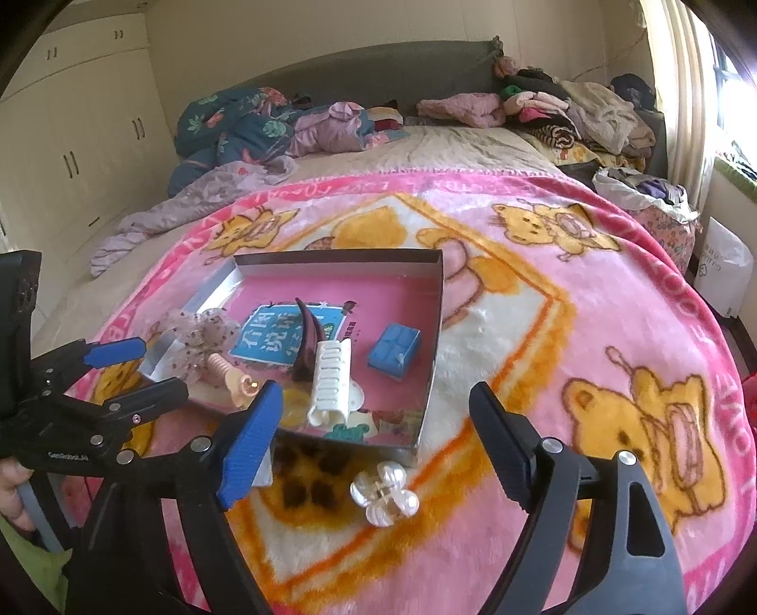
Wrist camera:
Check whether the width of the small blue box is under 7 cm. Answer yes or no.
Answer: yes
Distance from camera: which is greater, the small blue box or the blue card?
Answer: the blue card
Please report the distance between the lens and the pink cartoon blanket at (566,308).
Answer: 26.8 cm
